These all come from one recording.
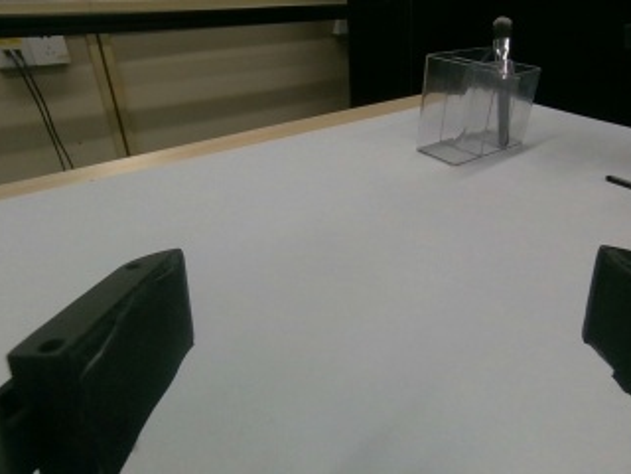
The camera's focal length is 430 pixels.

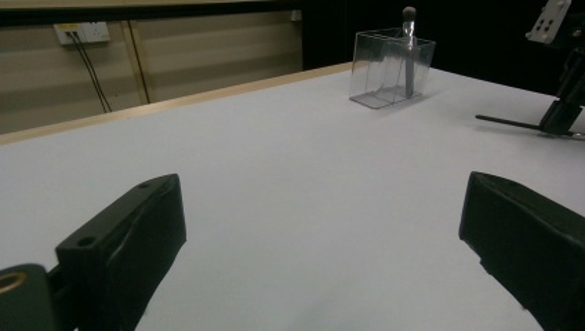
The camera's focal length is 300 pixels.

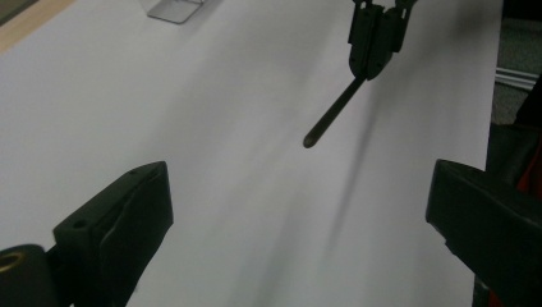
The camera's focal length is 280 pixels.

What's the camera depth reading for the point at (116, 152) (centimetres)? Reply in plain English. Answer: I'd estimate 23.4 centimetres.
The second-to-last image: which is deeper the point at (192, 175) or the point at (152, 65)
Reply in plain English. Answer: That's the point at (152, 65).
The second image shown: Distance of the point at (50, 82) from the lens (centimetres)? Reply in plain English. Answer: 115.0 centimetres or so.
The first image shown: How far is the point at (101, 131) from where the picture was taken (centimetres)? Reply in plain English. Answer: 139.3 centimetres or so.
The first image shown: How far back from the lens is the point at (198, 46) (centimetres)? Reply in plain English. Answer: 146.6 centimetres or so.
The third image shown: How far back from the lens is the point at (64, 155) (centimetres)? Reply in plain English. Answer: 23.7 centimetres.
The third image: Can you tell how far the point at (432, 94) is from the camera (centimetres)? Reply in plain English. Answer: Depth: 24.4 centimetres.
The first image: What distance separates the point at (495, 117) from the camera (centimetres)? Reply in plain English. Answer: 43.4 centimetres, roughly.
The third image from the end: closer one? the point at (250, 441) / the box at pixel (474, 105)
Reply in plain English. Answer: Should be the point at (250, 441).
